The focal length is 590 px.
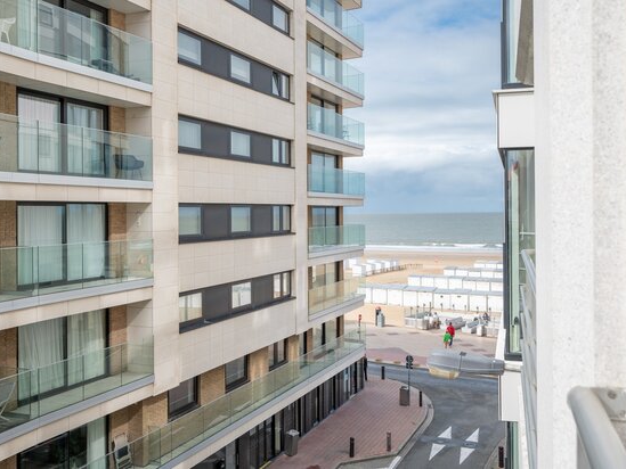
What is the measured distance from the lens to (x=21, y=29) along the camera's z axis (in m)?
11.6

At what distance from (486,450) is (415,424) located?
3713 millimetres

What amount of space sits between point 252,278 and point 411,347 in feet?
68.2

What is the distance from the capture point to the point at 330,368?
25.5m

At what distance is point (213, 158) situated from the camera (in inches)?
723

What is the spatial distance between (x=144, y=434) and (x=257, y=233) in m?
7.90

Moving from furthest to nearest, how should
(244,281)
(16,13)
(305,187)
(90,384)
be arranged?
(305,187) → (244,281) → (90,384) → (16,13)

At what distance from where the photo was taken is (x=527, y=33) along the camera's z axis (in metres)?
3.54

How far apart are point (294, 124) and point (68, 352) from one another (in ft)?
41.6

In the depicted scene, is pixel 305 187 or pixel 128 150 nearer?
pixel 128 150

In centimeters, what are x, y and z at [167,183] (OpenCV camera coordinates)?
(-392, -136, 1589)

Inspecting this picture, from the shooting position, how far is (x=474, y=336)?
40887 mm

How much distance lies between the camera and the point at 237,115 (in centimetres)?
1962

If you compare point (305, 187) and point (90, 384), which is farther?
point (305, 187)

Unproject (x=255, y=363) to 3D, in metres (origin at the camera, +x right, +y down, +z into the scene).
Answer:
(-2.10, 4.76, 21.76)

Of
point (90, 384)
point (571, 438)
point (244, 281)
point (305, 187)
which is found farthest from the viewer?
point (305, 187)

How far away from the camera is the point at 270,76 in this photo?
21592mm

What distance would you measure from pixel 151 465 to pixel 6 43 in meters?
10.3

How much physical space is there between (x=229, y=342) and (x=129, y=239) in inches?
228

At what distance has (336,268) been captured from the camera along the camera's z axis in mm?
29267

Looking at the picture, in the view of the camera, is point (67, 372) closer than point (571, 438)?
No

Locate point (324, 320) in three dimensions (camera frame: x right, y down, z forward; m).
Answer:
(0.50, 3.76, 25.88)

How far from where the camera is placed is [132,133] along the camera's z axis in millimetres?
15386
